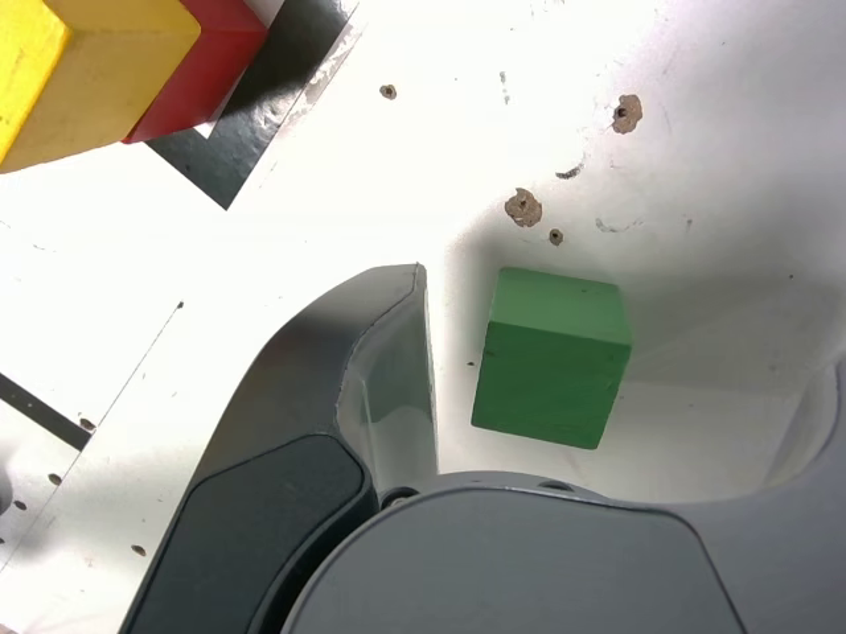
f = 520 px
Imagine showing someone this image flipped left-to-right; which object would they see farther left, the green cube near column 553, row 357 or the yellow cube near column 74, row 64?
The green cube
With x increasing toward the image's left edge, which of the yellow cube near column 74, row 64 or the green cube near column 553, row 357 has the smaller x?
The green cube
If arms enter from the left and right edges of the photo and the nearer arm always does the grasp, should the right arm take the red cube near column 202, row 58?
No
